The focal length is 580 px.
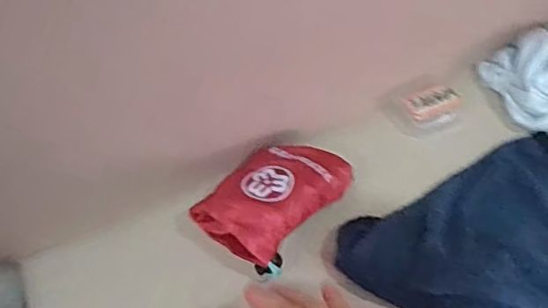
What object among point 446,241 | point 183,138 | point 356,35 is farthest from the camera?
point 356,35

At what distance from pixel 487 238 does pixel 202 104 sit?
25.1cm

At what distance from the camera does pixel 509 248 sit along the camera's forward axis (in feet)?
1.434

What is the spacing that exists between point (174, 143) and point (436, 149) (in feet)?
0.811

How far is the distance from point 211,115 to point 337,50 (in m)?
0.137

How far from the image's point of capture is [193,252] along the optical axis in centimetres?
47.1

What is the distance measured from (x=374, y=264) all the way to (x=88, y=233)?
0.771ft

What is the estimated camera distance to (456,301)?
1.395ft

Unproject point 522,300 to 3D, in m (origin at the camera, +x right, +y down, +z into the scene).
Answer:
(0.177, 0.105, 0.417)

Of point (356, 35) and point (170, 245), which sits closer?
point (170, 245)

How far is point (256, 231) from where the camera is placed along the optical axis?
44.5 centimetres

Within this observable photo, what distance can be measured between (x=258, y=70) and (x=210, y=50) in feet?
0.168

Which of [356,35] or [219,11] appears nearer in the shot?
[219,11]

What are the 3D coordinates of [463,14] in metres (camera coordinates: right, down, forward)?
(0.186, -0.136, 0.571)

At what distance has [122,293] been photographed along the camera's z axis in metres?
0.456

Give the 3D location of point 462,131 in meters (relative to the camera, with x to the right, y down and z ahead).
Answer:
(0.180, -0.021, 0.556)

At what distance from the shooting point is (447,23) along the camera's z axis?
57.0 centimetres

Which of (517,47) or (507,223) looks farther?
(517,47)

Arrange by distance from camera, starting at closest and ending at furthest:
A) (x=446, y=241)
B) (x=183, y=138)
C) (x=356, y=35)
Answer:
(x=446, y=241) < (x=183, y=138) < (x=356, y=35)

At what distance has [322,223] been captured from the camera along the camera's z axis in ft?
1.614

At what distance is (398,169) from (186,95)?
8.22 inches

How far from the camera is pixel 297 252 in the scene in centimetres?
46.9

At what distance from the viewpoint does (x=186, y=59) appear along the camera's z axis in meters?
0.476
